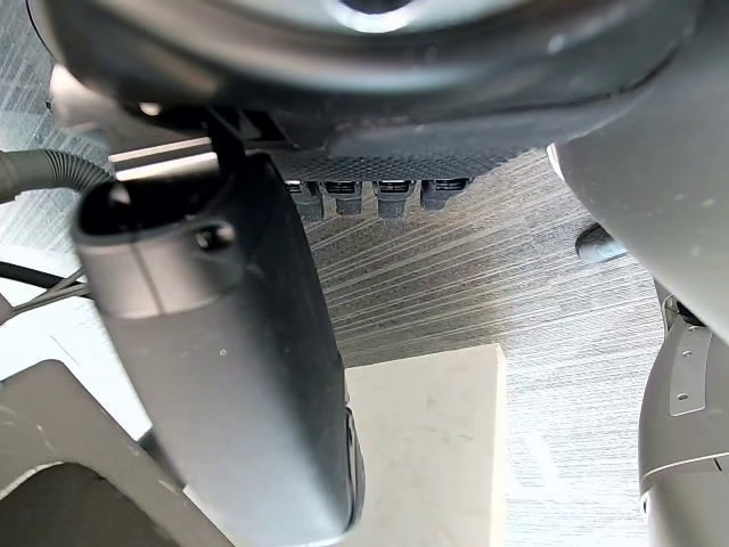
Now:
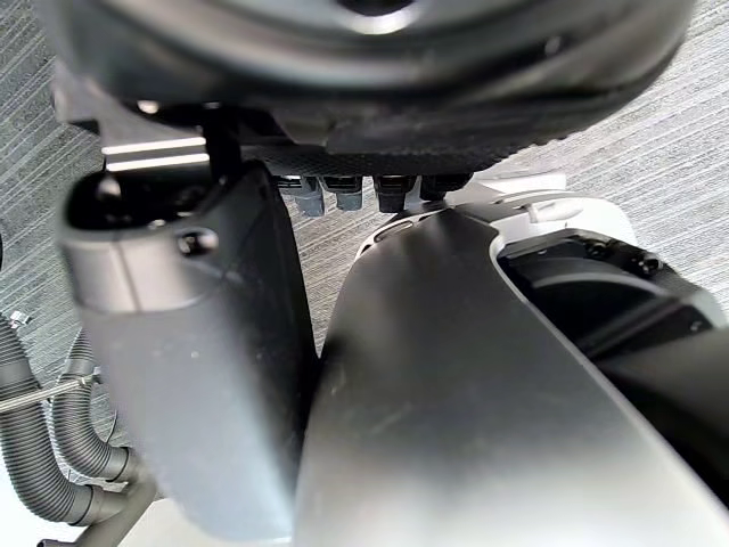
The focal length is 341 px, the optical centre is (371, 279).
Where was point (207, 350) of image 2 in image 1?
moved
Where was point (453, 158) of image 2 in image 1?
on the gripper
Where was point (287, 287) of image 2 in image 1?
on the gripper
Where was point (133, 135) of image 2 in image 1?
moved
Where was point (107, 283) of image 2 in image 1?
moved
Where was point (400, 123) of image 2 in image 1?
on the gripper
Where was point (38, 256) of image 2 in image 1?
hidden
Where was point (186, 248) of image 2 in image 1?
moved
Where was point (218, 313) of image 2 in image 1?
moved
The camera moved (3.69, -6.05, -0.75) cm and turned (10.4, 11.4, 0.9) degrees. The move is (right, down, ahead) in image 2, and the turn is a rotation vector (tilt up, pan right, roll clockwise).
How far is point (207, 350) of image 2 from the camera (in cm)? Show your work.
Match in image 1: it moved, so can't triangulate
Depth ~ 4.8 cm
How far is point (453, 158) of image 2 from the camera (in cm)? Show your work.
Match in image 1: it moves with the camera, so can't triangulate
Depth ~ 8.3 cm
